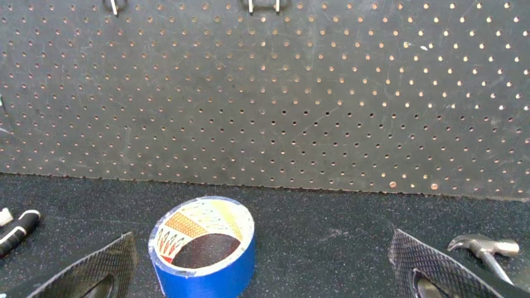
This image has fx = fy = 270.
When listing objects in order starting from the image's right edge, does the tape roll at pixel 203,238 come before or after the gripper? after
After mirroring the image horizontally, which of the two has the smaller x coordinate, the hammer at pixel 484,247 or the tape roll at pixel 203,238? the hammer
